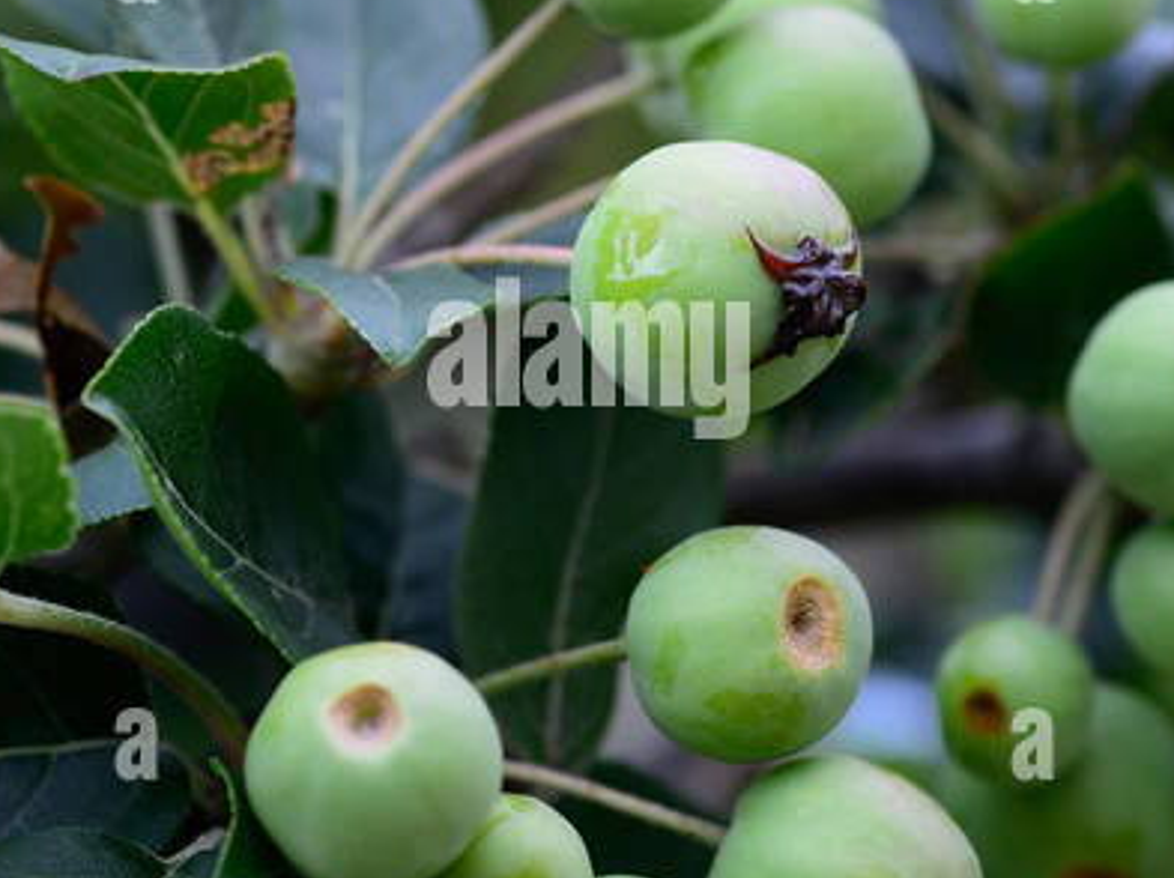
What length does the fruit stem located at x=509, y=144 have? 1.2 inches
